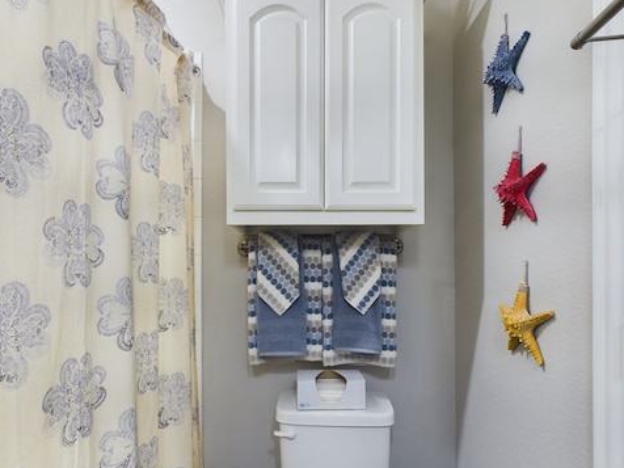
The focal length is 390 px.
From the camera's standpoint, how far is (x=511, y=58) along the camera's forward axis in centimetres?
106

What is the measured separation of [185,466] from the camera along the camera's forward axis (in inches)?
45.9

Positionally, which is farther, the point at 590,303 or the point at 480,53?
the point at 480,53

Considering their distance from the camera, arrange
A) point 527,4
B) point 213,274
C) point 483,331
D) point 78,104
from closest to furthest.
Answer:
point 78,104
point 527,4
point 483,331
point 213,274

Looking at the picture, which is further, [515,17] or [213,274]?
[213,274]

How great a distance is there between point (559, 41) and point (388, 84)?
43cm

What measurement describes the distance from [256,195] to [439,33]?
969 mm

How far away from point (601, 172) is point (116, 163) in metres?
0.98

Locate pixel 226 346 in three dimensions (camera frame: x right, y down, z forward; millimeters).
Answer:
(-334, 438, 1465)

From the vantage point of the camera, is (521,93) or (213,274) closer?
(521,93)

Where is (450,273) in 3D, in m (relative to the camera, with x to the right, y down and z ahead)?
(0.52, 0.15, 1.49)

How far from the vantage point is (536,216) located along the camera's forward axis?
97cm

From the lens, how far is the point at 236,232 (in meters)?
1.49

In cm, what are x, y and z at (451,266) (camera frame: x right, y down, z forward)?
(53, 13, 149)

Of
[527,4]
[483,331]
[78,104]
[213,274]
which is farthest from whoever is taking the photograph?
[213,274]

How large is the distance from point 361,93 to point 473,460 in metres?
1.23

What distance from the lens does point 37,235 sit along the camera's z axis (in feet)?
2.17

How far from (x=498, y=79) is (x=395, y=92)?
0.28m

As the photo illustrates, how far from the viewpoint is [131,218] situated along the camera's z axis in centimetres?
94

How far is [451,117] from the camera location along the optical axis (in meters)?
1.53

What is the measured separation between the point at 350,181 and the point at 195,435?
1.07 metres

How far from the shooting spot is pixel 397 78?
3.97 ft

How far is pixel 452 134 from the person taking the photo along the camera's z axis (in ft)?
5.00
